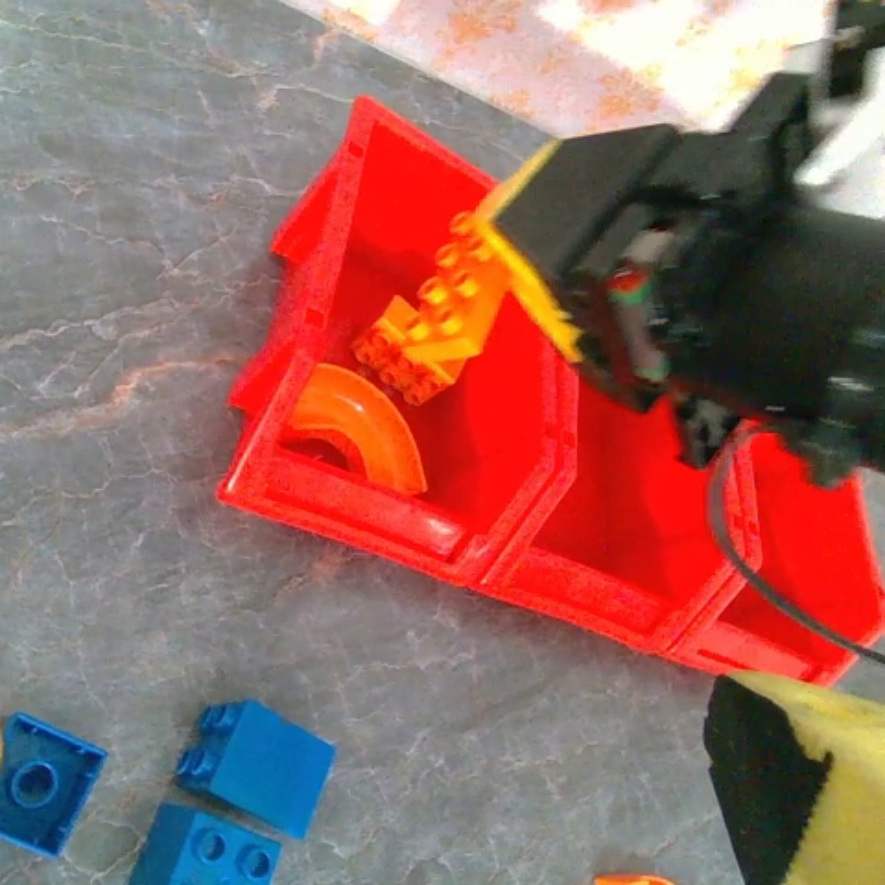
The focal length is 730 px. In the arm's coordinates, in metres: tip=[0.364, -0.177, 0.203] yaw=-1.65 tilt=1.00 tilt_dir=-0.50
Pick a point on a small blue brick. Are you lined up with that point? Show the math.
Small blue brick: at (48, 773)
Spot straight below the gripper: (65, 747)
Offset right in the image ≈ -0.003 m
Offset up in the image ≈ -0.007 m
Image right, in the arm's axes = (cos(yaw), sin(yaw)) = (cos(-1.65), sin(-1.65)) = (-0.079, -0.997)
Image up, in the arm's axes = (-sin(yaw), cos(yaw)) = (0.997, -0.079)
Move = offset right × image right + offset up × image up = -0.003 × (-0.079, -0.997) + (-0.007) × (0.997, -0.079) = (-0.007, 0.004) m
Target = tip + move = (0.364, -0.177) + (-0.007, 0.004) = (0.357, -0.173) m
Length of the move = √((-0.007)² + 0.004²) = 0.008 m
Lined up (within 0.02 m)? 0.008 < 0.02, so yes
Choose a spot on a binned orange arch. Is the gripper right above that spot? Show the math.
Binned orange arch: at (340, 410)
Spot straight below the gripper: (65, 747)
Offset right in the image ≈ 0.098 m
Offset up in the image ≈ 0.141 m
Image right, in the arm's axes = (cos(yaw), sin(yaw)) = (cos(-1.65), sin(-1.65)) = (-0.079, -0.997)
Image up, in the arm's axes = (-sin(yaw), cos(yaw)) = (0.997, -0.079)
Move = offset right × image right + offset up × image up = 0.098 × (-0.079, -0.997) + 0.141 × (0.997, -0.079) = (0.133, -0.109) m
Target = tip + move = (0.364, -0.177) + (0.133, -0.109) = (0.497, -0.286) m
Length of the move = √(0.133² + (-0.109)²) = 0.172 m
Lined up (within 0.02 m)? 0.172 ≥ 0.02, so no
